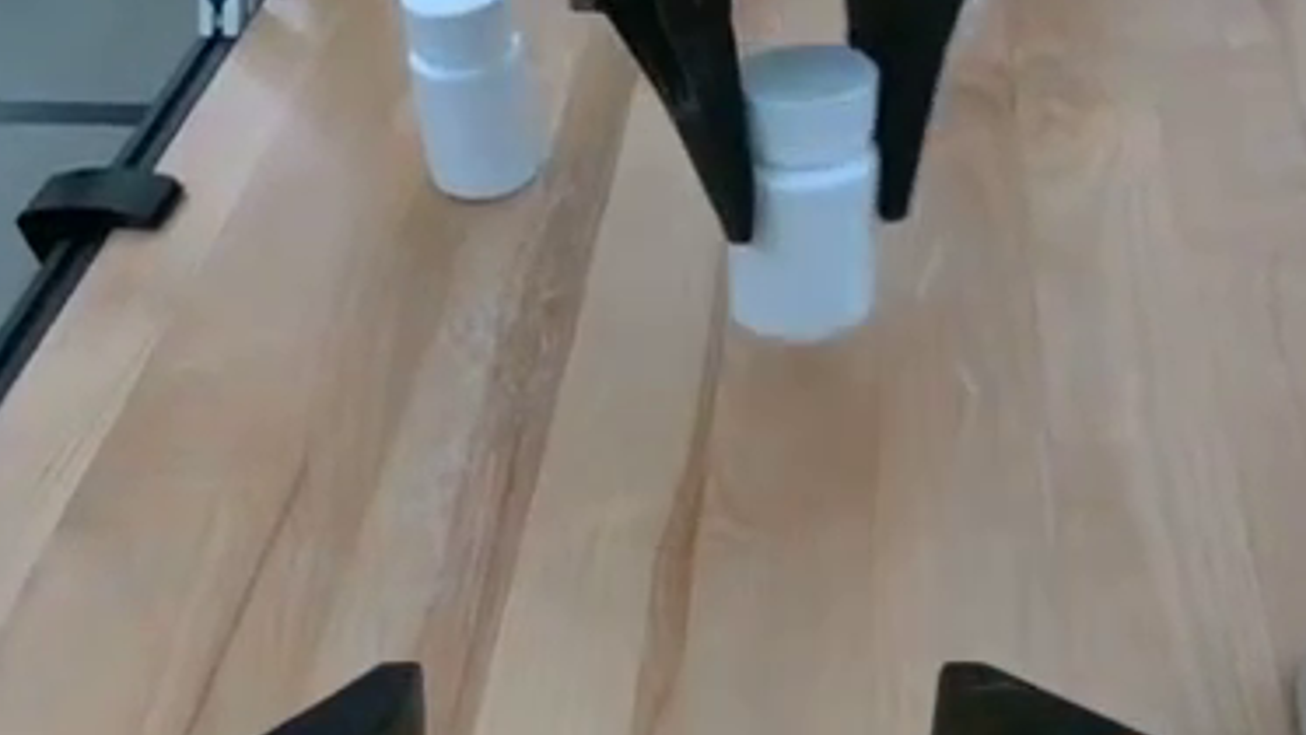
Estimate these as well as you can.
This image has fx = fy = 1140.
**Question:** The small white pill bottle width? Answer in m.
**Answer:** 0.030

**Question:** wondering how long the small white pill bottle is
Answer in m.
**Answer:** 0.075

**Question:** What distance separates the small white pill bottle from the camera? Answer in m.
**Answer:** 0.285

